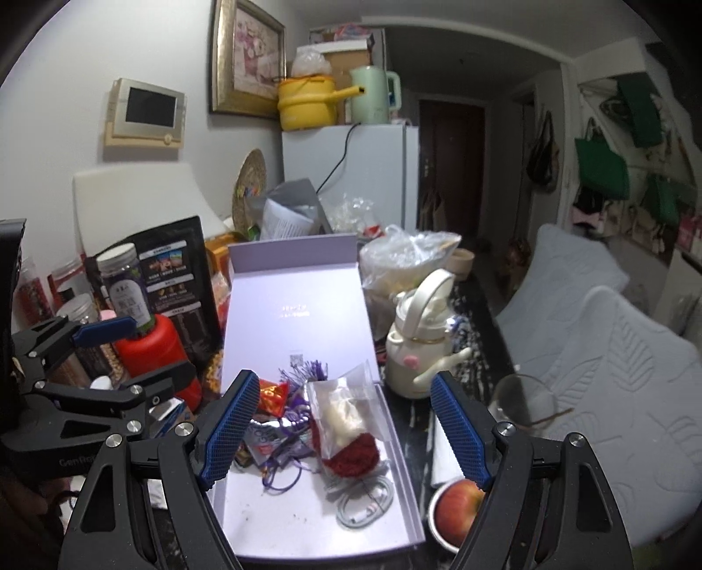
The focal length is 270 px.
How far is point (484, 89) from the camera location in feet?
6.778

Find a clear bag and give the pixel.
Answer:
(347, 412)

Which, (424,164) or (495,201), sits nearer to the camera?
(495,201)

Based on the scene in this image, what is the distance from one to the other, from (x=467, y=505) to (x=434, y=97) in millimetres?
3943

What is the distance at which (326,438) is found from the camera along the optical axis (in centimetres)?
23.8

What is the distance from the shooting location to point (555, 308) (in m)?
0.578

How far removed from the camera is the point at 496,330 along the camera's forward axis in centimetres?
53.0

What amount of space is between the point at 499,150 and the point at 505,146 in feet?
0.546

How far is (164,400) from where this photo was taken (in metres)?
0.114

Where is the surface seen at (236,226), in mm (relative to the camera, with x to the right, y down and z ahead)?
(-258, -172, 587)

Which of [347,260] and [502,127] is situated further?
[502,127]

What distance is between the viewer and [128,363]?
0.271m

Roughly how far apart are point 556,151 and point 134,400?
225.8 centimetres

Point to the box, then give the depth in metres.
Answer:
[408, 496], 0.221 metres

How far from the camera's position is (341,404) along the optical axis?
25.2cm

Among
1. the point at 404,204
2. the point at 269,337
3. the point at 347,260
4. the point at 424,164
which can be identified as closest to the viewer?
the point at 269,337

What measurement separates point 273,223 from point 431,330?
15.60 inches

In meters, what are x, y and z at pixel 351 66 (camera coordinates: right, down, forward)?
(0.024, -0.961, 0.808)

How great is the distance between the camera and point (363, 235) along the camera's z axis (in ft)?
2.392
